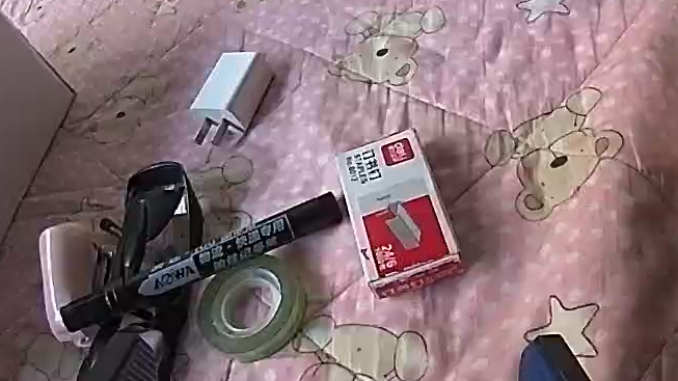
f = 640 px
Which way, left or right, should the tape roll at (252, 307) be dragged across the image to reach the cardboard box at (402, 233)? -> Right
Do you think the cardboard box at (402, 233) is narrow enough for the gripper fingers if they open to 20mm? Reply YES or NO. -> NO
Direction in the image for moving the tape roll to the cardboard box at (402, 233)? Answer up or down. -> Up
